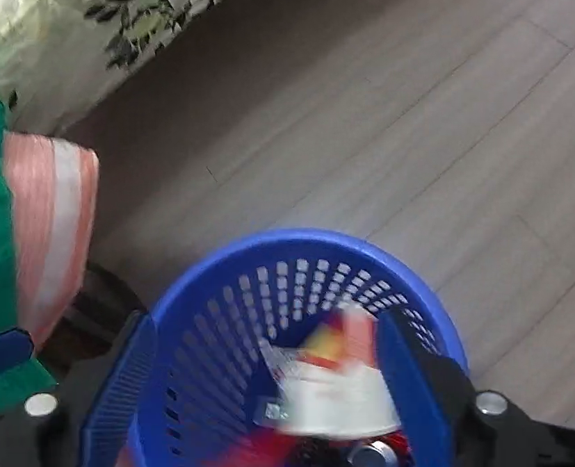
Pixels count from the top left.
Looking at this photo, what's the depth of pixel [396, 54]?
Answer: 67.3 cm
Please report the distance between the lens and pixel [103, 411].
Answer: 7.7 cm
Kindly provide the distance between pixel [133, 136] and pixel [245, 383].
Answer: 59.3 cm
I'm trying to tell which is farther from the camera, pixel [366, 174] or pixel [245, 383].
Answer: Pixel [366, 174]
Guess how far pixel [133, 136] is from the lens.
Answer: 83.4 cm
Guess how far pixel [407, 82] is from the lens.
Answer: 64.5 cm
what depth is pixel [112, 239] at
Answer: 74.9 cm
